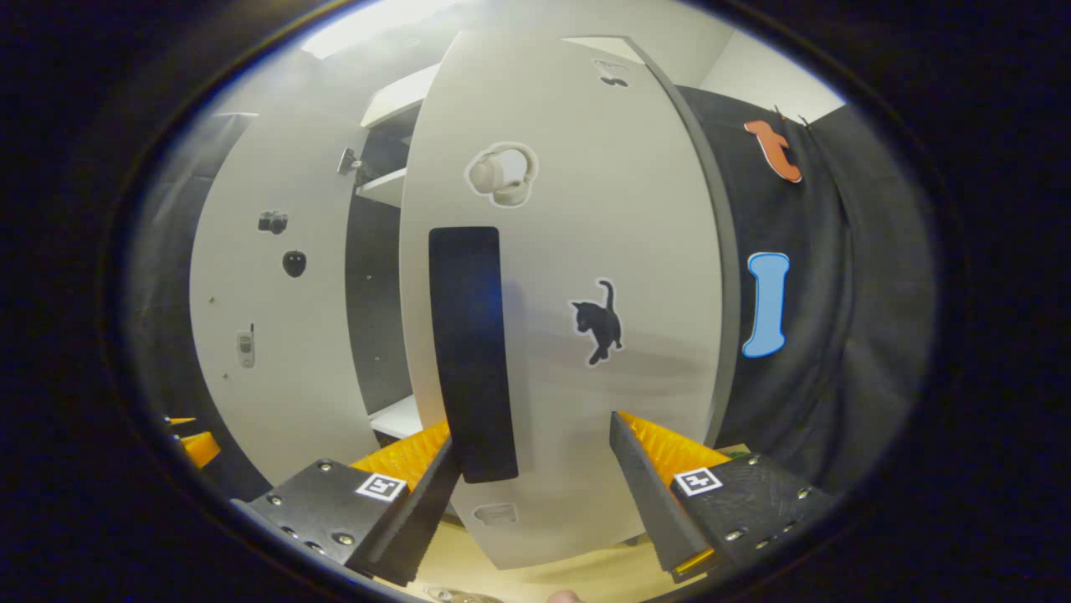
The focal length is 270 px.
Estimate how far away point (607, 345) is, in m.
0.151
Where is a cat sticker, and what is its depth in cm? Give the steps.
Position in the image: (596, 316)
Endpoints: (574, 326), (619, 317)
Span in the image = sqrt((619 - 574)^2 + (326 - 317)^2) = 46 px
Actual span ≈ 2.7 cm
Distance = focal length * actual span / span in the image = 270 * 2.7 / 46 = 15.8 cm
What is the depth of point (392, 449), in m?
0.096
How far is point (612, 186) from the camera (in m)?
0.148
